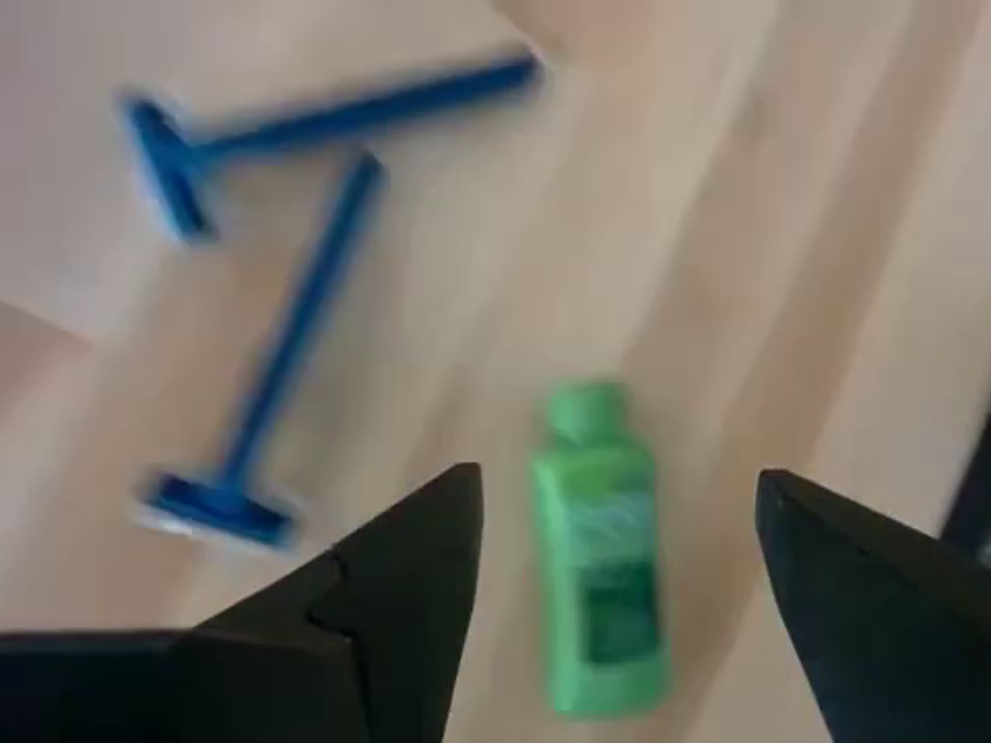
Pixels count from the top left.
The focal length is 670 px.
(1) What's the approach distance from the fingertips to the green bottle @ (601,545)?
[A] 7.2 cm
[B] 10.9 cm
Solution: [A] 7.2 cm
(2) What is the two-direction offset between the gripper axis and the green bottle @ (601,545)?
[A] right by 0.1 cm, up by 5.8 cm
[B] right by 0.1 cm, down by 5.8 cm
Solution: [B] right by 0.1 cm, down by 5.8 cm
